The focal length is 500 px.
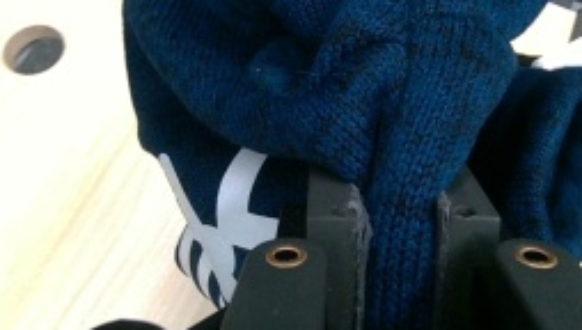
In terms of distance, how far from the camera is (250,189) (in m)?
0.12

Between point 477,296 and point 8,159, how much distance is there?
0.40 m

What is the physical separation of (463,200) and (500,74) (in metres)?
0.03

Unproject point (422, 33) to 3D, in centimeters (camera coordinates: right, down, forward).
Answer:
(2.4, -2.4, 8.9)

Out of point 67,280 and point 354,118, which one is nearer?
point 354,118

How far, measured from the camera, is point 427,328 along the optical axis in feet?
0.27

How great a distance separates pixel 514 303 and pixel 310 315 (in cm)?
2.7

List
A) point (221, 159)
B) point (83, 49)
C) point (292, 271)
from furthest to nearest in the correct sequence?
1. point (83, 49)
2. point (221, 159)
3. point (292, 271)

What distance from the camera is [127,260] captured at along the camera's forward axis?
0.37 m

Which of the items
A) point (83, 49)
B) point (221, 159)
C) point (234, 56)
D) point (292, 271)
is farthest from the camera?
point (83, 49)

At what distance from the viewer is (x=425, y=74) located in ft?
0.29

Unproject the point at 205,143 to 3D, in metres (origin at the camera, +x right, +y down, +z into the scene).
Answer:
(-0.023, -0.006, 0.141)

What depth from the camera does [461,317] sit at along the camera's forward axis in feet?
0.26

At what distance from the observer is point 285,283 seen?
0.07 meters

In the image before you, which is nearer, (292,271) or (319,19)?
(292,271)

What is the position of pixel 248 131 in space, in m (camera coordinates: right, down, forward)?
(-0.008, -0.007, 0.102)

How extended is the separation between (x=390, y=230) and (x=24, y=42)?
452 millimetres

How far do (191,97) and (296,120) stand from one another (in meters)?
0.03

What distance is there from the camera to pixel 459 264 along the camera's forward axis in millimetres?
78

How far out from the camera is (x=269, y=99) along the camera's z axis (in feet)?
0.32

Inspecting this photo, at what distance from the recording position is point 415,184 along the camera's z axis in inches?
3.30

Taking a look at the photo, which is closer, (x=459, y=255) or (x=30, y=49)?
(x=459, y=255)

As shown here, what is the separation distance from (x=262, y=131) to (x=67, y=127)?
352 millimetres
